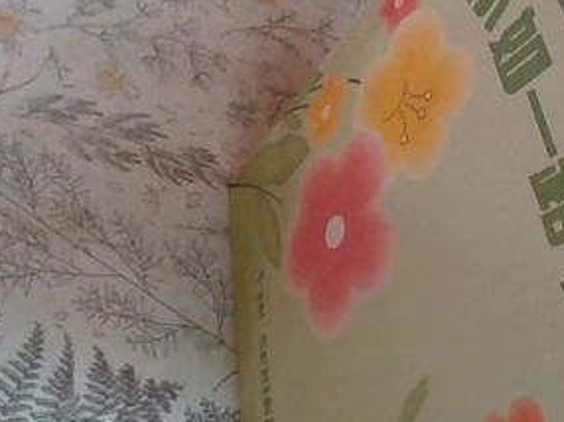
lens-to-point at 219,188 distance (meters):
0.382
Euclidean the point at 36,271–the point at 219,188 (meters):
0.102
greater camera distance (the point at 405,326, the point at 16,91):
point at 16,91
